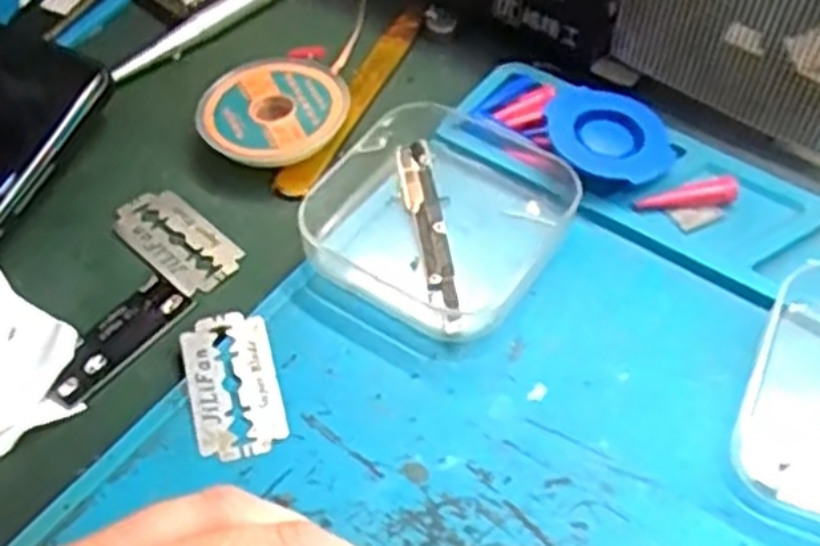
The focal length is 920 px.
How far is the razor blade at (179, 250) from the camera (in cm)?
26.1
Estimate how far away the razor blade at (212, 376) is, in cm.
23.3
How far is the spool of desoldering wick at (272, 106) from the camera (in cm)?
27.6
